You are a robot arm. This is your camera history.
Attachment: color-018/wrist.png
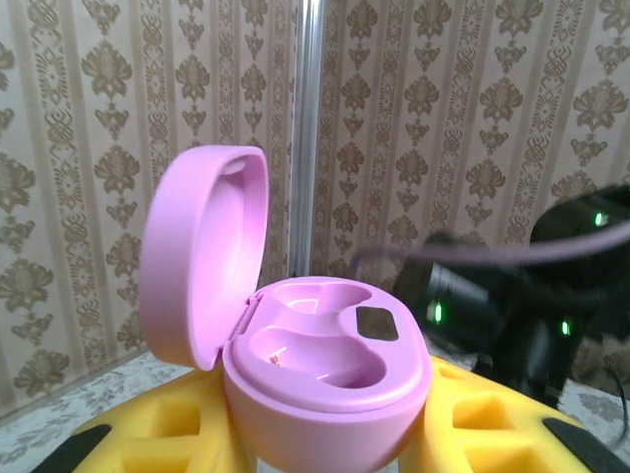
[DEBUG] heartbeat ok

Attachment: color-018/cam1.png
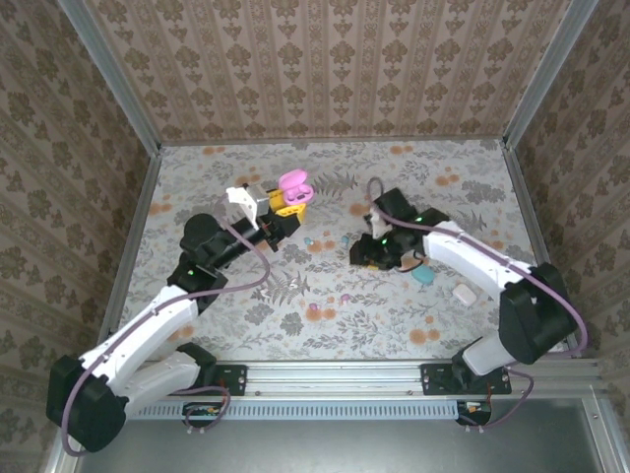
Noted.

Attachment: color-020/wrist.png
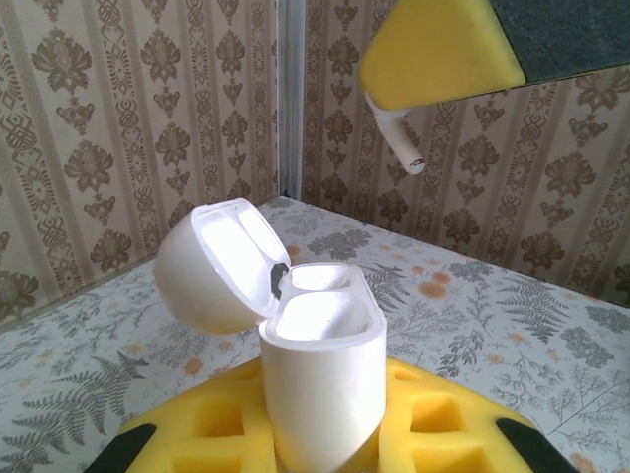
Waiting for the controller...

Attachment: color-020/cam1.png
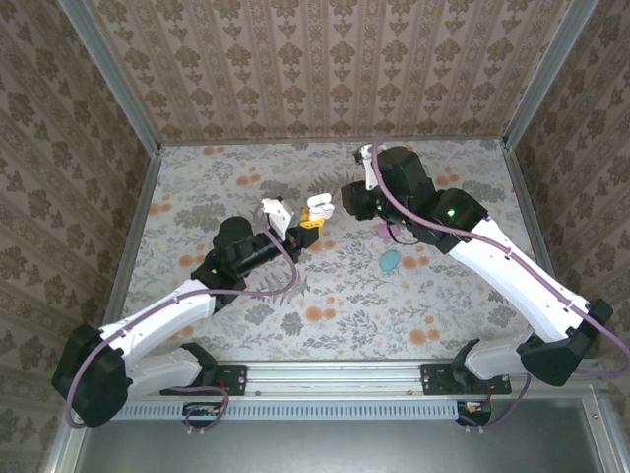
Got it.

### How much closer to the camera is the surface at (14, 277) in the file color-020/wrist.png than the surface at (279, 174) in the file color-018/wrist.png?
36.8 centimeters

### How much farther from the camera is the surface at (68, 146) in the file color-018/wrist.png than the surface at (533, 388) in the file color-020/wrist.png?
8.1 centimeters

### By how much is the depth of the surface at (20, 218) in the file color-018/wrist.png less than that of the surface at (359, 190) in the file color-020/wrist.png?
34.9 centimeters

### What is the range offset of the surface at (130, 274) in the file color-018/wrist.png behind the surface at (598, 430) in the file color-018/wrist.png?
56.9 centimeters

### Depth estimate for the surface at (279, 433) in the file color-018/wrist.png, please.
6.1 centimeters

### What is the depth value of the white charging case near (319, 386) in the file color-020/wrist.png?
5.7 centimeters

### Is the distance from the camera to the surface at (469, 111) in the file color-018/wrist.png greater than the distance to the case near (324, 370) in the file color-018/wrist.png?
Yep

